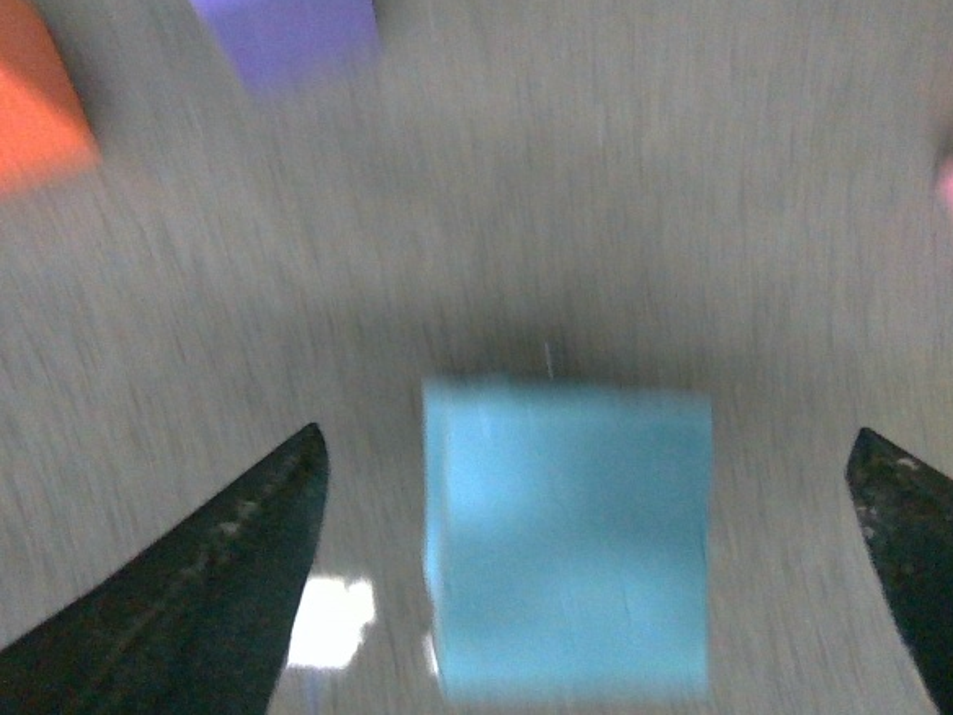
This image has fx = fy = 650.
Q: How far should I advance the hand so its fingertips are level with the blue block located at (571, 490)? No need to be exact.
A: About 3cm, forward only.
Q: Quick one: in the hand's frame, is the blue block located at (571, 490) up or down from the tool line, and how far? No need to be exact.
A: Move 3cm down.
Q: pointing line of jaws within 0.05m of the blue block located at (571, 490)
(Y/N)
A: Y
